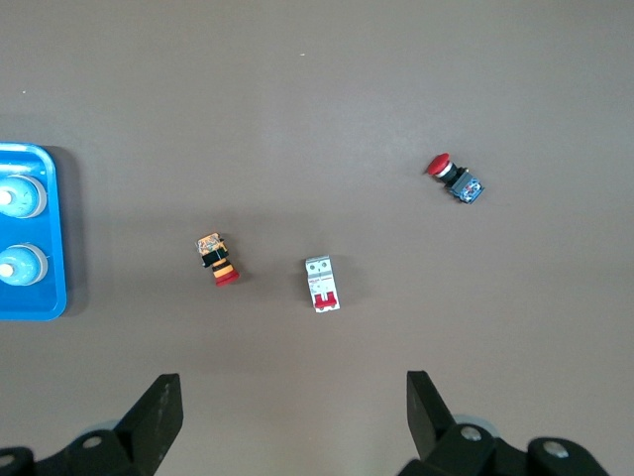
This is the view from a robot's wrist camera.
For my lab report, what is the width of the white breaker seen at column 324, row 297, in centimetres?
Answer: Approximately 3.6 centimetres
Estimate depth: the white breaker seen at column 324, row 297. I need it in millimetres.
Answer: Approximately 538 millimetres
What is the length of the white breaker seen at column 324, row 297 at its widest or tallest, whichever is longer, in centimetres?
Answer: Approximately 7.9 centimetres
